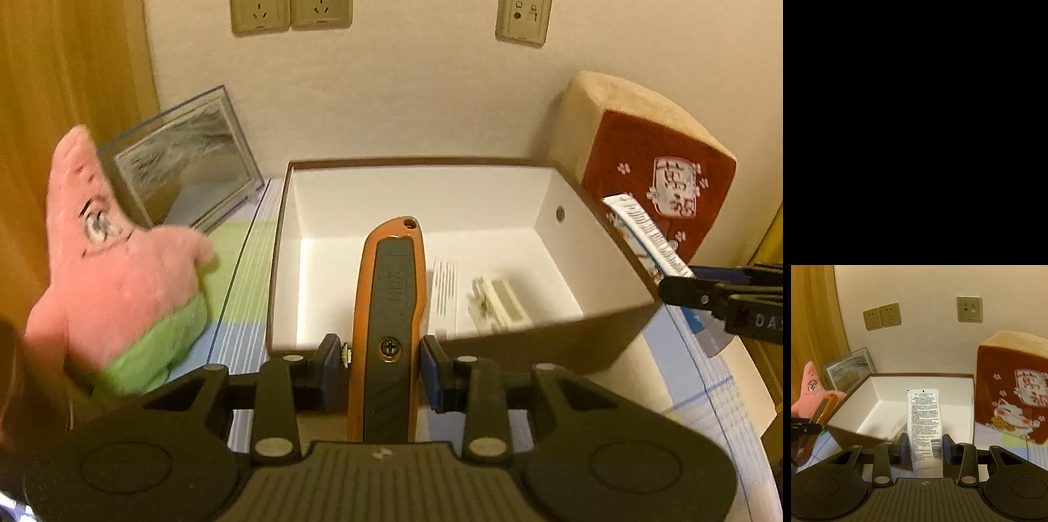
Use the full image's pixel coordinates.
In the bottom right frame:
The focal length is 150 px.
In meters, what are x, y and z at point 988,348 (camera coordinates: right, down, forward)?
(0.142, -0.095, 0.271)

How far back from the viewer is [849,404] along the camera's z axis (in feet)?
1.310

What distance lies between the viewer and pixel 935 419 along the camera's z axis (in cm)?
15.4

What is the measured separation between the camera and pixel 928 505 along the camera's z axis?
0.041 metres

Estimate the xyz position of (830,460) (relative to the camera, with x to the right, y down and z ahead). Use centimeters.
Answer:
(-5.0, 3.6, 6.5)

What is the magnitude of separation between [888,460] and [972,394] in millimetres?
384

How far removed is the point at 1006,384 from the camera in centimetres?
28.4

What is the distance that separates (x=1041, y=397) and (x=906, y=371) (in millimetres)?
520

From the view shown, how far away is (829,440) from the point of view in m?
0.410

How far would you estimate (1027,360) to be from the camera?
0.741ft

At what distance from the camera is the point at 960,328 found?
1.525 feet

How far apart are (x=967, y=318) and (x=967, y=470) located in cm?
49.1

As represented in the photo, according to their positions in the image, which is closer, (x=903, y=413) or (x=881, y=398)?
(x=903, y=413)

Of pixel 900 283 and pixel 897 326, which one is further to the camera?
pixel 897 326

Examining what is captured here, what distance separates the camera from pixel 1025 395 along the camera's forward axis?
25.9 centimetres

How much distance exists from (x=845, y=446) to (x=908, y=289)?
539 millimetres

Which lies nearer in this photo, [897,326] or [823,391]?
[823,391]
